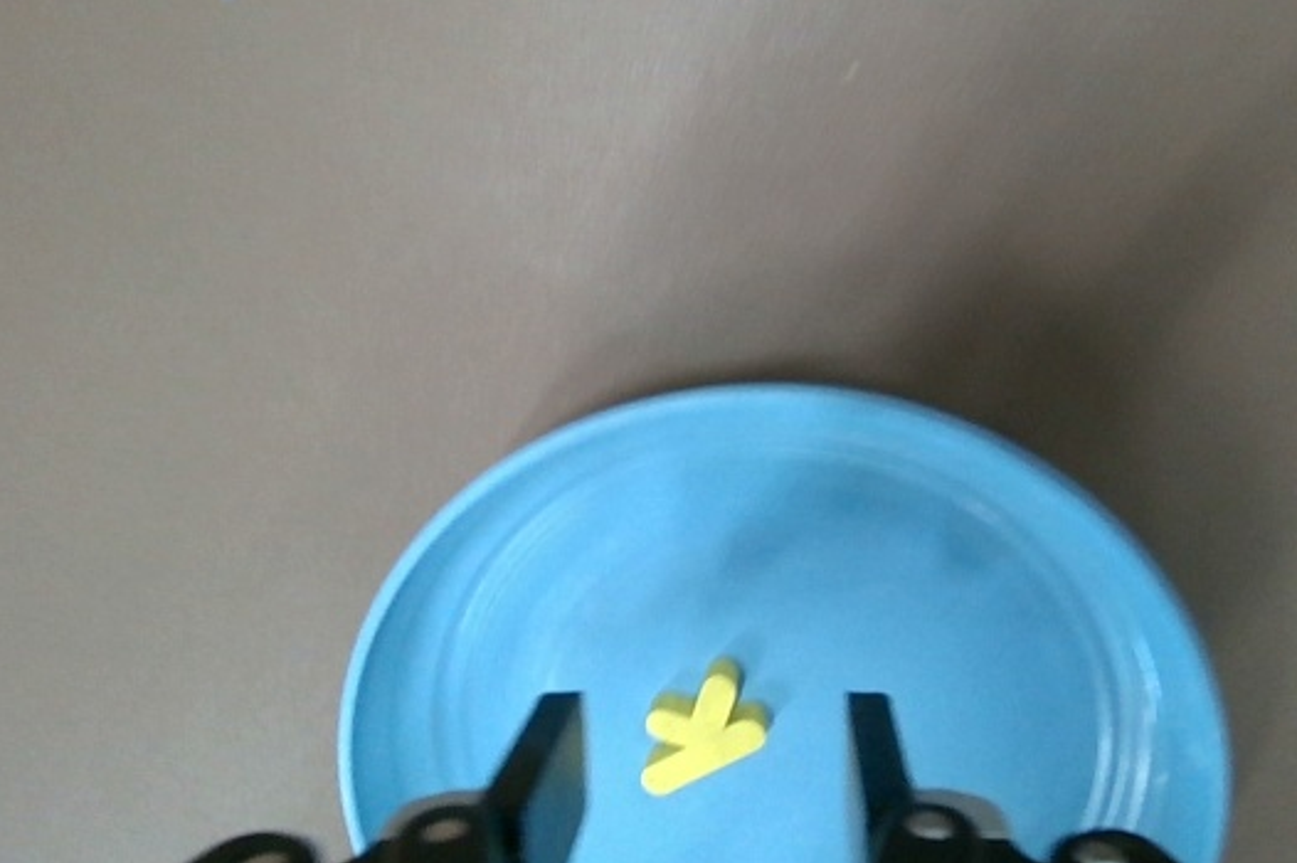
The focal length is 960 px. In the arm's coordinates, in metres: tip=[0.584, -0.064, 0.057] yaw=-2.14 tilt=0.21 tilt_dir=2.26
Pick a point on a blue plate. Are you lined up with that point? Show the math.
Blue plate: at (832, 538)
Where the gripper would land: (741, 590)
Gap right in the image ≈ 0.020 m
Gap up in the image ≈ 0.013 m
Image right, in the arm's axes = (cos(yaw), sin(yaw)) = (cos(-2.14), sin(-2.14)) = (-0.539, -0.842)
Image up, in the arm's axes = (-sin(yaw), cos(yaw)) = (0.842, -0.539)
Move = gap right × image right + gap up × image up = 0.020 × (-0.539, -0.842) + 0.013 × (0.842, -0.539) = (0.000, -0.024) m
Target = tip + move = (0.584, -0.064) + (0.000, -0.024) = (0.584, -0.088) m
Distance to move = √(0.000² + (-0.024)²) = 0.024 m
Lined up (within 0.02 m)? 0.024 ≥ 0.02, so no
